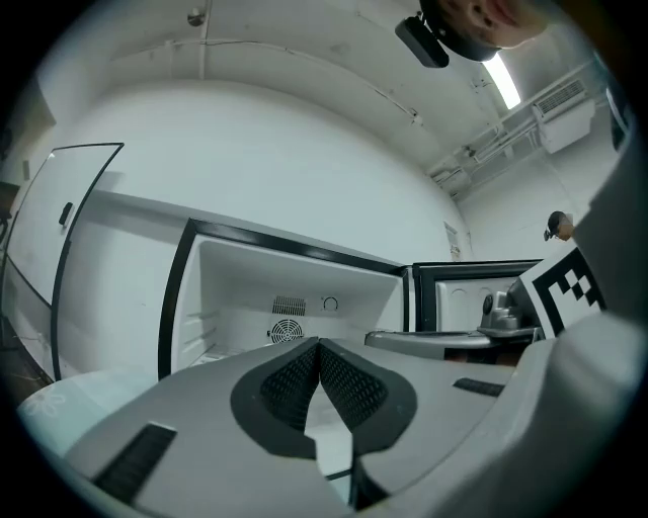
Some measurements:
**Question:** In three-dimensional space, how far apart are the spot at (383, 240) and the spot at (449, 210)? In mm, please. Leave out the unit.
**Answer:** 1686

**Question:** Locate the round fan grille with one point.
**Answer:** (285, 331)

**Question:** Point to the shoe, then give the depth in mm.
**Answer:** no shoe in view

**Question:** Say the depth of the spot at (368, 304). In mm, please. Leave out the unit.
**Answer:** 360

**Question:** Need to know if the spot at (279, 138) is further from the camera than the open fridge at (234, 283).
**Answer:** yes

